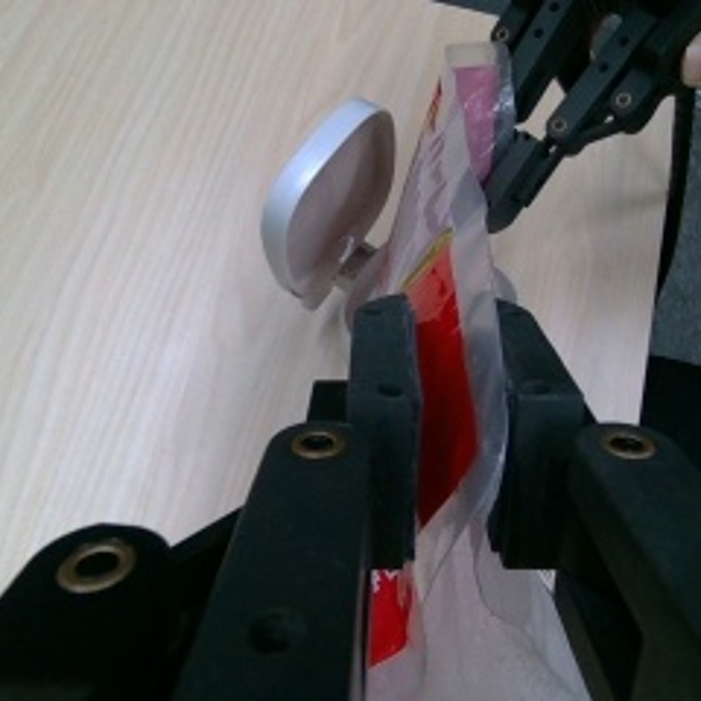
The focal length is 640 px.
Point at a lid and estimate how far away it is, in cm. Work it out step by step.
Position in the image: (334, 182)
Endpoints: (276, 276), (382, 112)
Size in the image = sqrt((382 - 276)^2 + (276 - 112)^2) = 195 px
Real size: about 7.4 cm
Distance = focal length * real size / size in the image = 640 * 7.4 / 195 = 24.3 cm
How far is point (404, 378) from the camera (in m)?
0.09
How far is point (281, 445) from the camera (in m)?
0.08
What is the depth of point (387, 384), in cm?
8.8
